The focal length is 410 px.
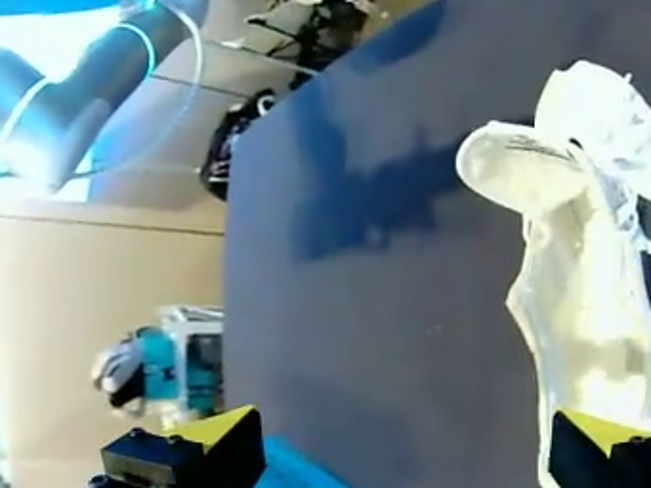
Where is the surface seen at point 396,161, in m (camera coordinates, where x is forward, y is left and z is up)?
(0.463, -0.081, 0.098)

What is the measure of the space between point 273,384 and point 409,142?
1.597 ft

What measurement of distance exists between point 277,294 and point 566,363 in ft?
1.826

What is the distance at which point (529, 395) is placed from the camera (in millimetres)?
287

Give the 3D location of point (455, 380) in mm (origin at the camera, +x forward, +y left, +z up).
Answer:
(359, -122, -132)

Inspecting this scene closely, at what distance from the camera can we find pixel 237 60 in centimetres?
203.6

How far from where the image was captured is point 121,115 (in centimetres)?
187.9

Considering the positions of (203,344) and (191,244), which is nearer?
(203,344)

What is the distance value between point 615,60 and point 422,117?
0.226 meters

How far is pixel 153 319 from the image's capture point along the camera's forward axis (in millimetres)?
2159

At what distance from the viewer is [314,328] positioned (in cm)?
58.8

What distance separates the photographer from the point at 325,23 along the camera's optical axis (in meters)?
2.121

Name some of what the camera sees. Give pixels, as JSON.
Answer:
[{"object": "shoe", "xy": [604, 254]}]

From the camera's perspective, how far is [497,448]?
306mm

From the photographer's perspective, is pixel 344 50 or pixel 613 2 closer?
pixel 613 2

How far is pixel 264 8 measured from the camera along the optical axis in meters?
1.794

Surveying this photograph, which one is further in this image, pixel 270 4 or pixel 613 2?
pixel 270 4

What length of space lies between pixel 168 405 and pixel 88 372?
0.632 meters
